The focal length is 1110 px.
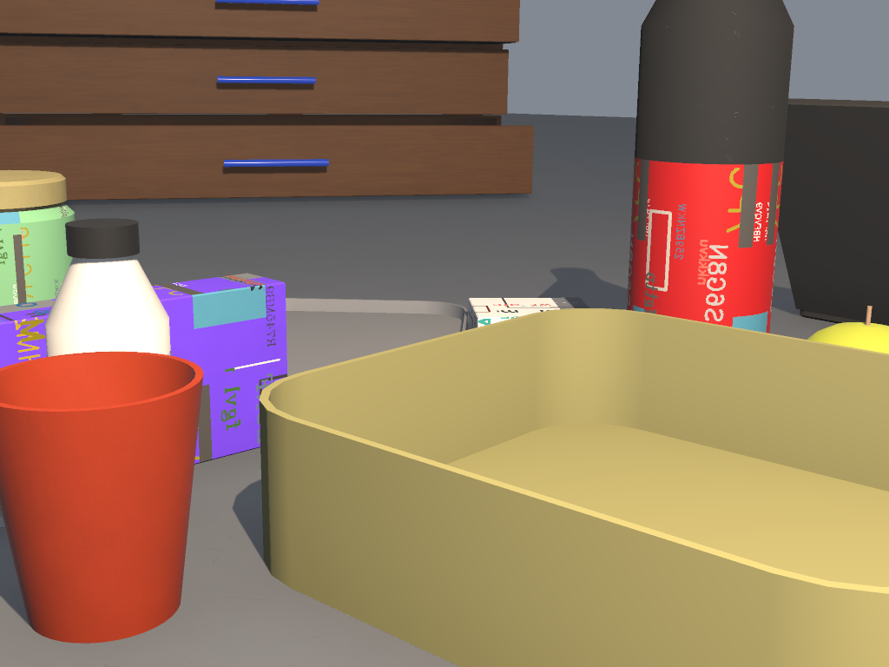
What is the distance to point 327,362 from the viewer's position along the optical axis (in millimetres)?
784

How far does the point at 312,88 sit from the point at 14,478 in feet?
5.071

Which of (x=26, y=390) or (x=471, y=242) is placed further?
(x=471, y=242)

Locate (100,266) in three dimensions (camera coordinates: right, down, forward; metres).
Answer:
(-0.144, -0.028, 0.464)

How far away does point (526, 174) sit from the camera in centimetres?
181.6

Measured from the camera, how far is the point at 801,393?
0.575 metres

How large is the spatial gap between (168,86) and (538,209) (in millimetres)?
641

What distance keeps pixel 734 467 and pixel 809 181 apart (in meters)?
0.365

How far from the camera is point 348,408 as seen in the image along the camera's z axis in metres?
0.521

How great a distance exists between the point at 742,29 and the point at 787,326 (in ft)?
1.231

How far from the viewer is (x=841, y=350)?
557 millimetres

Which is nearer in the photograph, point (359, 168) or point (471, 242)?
point (471, 242)

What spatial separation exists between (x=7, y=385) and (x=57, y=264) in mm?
156

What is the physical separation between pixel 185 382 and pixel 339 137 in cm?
134.1

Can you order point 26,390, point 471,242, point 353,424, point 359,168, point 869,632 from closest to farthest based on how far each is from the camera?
point 869,632 < point 26,390 < point 353,424 < point 471,242 < point 359,168

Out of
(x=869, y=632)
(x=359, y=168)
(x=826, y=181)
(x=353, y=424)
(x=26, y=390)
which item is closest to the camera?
(x=869, y=632)

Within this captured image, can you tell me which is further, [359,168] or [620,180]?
[620,180]

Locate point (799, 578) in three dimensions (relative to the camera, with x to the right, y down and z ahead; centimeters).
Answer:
(9.6, 6.7, 30.1)

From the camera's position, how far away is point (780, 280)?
1131 mm

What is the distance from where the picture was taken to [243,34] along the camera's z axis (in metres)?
1.758

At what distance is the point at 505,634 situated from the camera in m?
0.374

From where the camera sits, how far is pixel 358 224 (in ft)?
4.949

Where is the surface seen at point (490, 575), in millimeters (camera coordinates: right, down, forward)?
(16, 82, 374)
